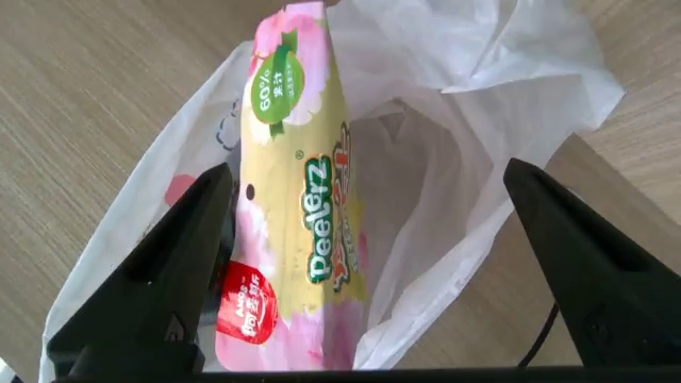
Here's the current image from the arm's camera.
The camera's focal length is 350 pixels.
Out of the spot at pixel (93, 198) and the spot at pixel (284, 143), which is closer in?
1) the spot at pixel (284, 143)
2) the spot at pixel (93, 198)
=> 1) the spot at pixel (284, 143)
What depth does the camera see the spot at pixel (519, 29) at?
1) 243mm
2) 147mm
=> 2) 147mm
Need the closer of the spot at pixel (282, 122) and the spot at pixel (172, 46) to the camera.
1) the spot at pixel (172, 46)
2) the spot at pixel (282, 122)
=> 2) the spot at pixel (282, 122)
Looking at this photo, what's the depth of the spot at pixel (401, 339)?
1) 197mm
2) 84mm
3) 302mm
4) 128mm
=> 1) 197mm
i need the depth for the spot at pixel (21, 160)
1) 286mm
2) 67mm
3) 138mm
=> 1) 286mm
